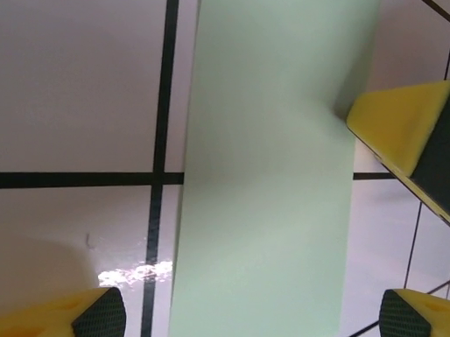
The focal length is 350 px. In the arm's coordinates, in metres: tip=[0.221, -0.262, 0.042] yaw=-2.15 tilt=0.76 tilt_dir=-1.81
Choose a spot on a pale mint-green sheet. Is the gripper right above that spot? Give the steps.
Pale mint-green sheet: at (282, 55)
Where the gripper would land: (185, 261)
Gap right in the image: about 0.044 m
Gap up in the image: about 0.070 m
Image right, in the arm's axes = (cos(yaw), sin(yaw)) = (cos(-2.15), sin(-2.15)) = (-0.547, -0.837)
Image up, in the arm's axes = (-sin(yaw), cos(yaw)) = (0.837, -0.547)
Move = gap right * image right + gap up * image up = 0.044 * (-0.547, -0.837) + 0.070 * (0.837, -0.547) = (0.035, -0.075) m
Goal = tip + move = (0.221, -0.262) + (0.035, -0.075) = (0.256, -0.337) m
Distance to move = sqrt(0.035^2 + (-0.075)^2) = 0.083 m
Lined up (within 0.02 m)? 0.083 >= 0.02, so no
